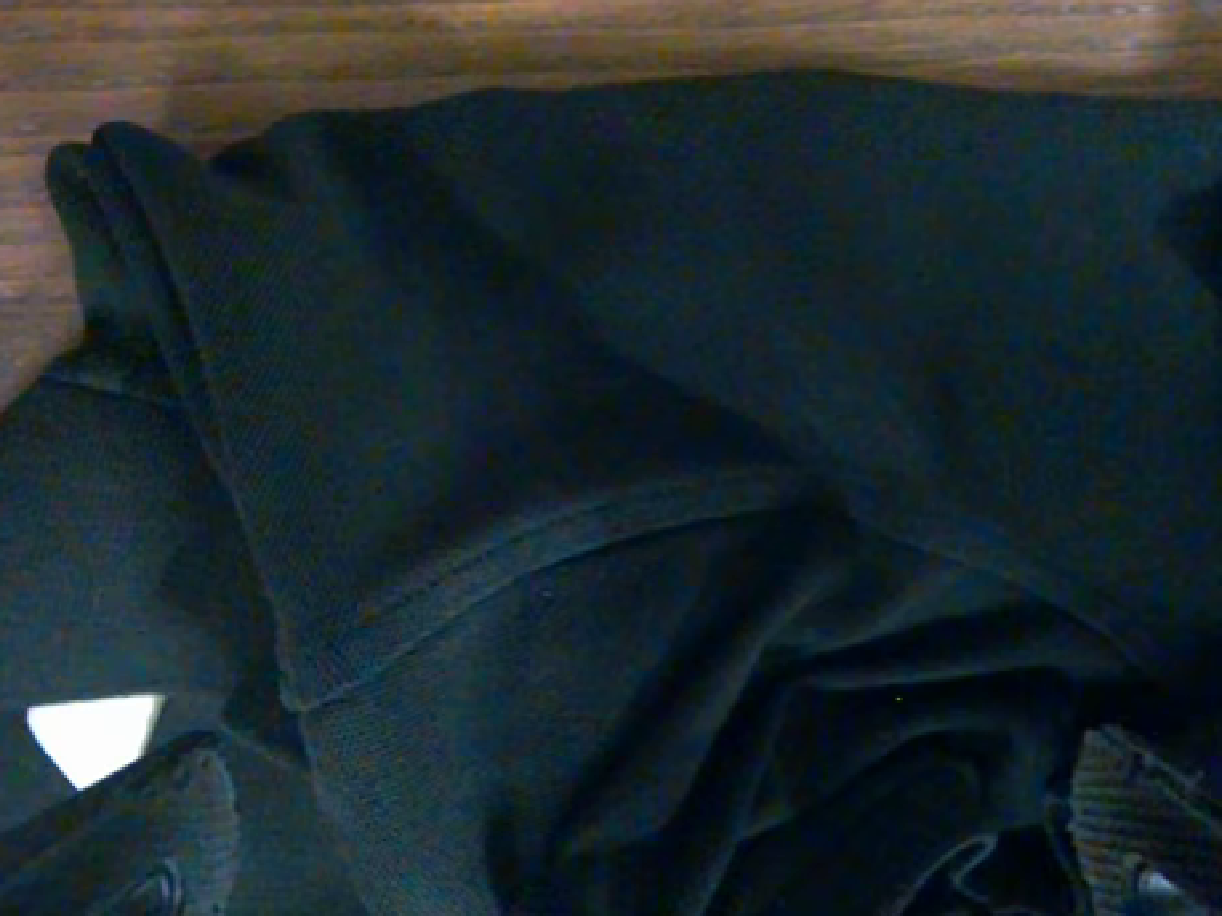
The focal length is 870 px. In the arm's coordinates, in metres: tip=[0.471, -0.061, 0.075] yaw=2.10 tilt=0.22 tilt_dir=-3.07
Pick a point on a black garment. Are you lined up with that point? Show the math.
Black garment: pixel (725, 451)
Where the gripper would land: (632, 619)
Gap right in the image: about 0.016 m
Gap up in the image: about 0.023 m
Image right, in the arm's axes = (cos(yaw), sin(yaw)) = (cos(2.10), sin(2.10)) = (-0.505, 0.863)
Image up, in the arm's axes = (-sin(yaw), cos(yaw)) = (-0.863, -0.505)
Move = gap right * image right + gap up * image up = 0.016 * (-0.505, 0.863) + 0.023 * (-0.863, -0.505) = (-0.028, 0.002) m
New position = tip + move = (0.471, -0.061) + (-0.028, 0.002) = (0.443, -0.059) m
Length of the move = sqrt((-0.028)^2 + 0.002^2) = 0.028 m
Lined up (within 0.02 m)? 0.028 >= 0.02, so no
